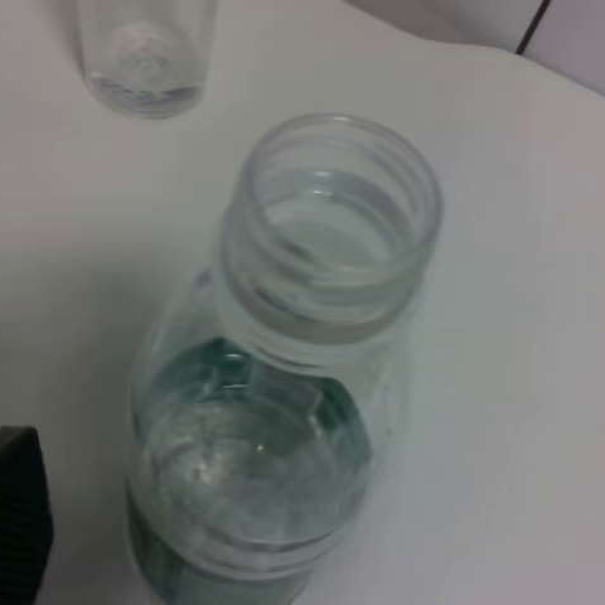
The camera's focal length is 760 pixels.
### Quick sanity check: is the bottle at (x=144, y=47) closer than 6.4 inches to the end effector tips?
No

